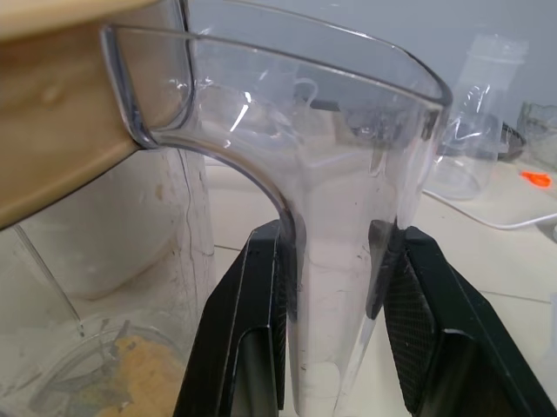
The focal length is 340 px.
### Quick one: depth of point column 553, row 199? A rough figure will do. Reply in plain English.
Point column 553, row 199 appears at a camera distance of 0.44 m.

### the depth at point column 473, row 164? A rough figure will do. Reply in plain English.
The camera is separated from point column 473, row 164 by 0.45 m.

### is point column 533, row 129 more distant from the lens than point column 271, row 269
Yep.

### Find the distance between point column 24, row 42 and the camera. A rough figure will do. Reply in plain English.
The depth of point column 24, row 42 is 0.06 m.

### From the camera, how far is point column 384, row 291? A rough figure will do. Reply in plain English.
Measured from the camera, point column 384, row 291 is 0.07 m away.

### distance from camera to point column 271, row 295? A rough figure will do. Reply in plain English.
The scene depth at point column 271, row 295 is 0.06 m.

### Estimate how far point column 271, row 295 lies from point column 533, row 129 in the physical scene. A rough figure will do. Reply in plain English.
A straight line from point column 533, row 129 to point column 271, row 295 would be 0.64 m long.

